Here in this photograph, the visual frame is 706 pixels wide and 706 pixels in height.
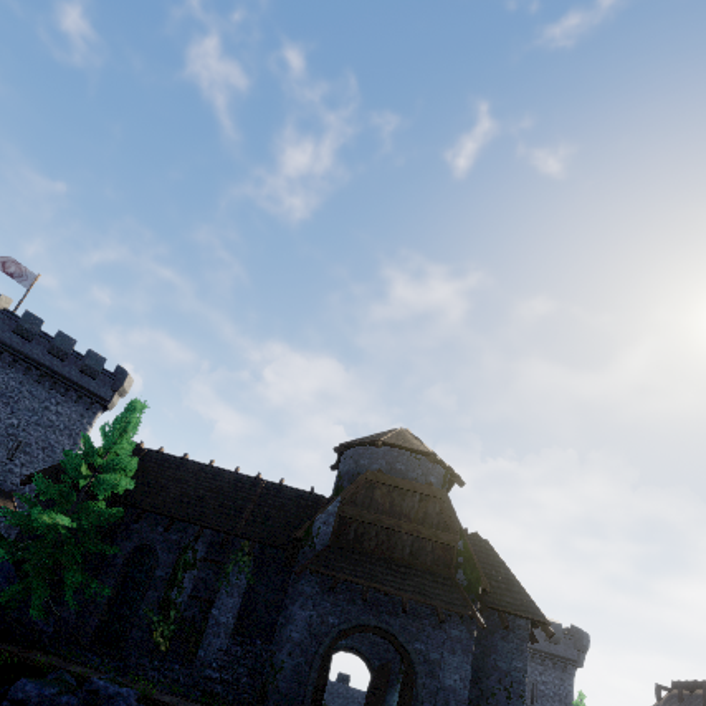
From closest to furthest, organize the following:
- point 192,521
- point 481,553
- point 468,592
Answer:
1. point 468,592
2. point 192,521
3. point 481,553

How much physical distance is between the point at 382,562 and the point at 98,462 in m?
11.4

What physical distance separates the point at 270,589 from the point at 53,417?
81.4 feet

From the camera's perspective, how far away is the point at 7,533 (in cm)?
3218

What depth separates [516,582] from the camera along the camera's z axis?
21.5m

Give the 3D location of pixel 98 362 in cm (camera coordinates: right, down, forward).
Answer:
(-1937, 103, 3872)

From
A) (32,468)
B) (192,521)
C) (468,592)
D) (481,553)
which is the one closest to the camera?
(468,592)

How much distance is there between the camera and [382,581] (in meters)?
17.4

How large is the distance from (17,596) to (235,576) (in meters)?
7.65

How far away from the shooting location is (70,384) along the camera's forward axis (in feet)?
122

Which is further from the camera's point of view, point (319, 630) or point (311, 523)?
point (311, 523)

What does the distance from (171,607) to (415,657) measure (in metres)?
9.49

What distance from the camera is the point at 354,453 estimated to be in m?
25.0

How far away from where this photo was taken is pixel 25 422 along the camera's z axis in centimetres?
3481

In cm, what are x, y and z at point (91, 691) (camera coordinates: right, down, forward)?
(-648, 848, 1198)

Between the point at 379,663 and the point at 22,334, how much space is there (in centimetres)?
3133

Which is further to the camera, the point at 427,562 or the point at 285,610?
the point at 427,562

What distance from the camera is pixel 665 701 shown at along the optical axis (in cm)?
4242

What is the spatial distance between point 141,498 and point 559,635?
43887mm

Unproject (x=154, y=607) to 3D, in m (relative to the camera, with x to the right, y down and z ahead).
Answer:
(-7.78, 10.10, 19.39)

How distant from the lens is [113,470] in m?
19.4

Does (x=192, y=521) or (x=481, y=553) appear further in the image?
(x=481, y=553)

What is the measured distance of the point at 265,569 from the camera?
20.6 metres
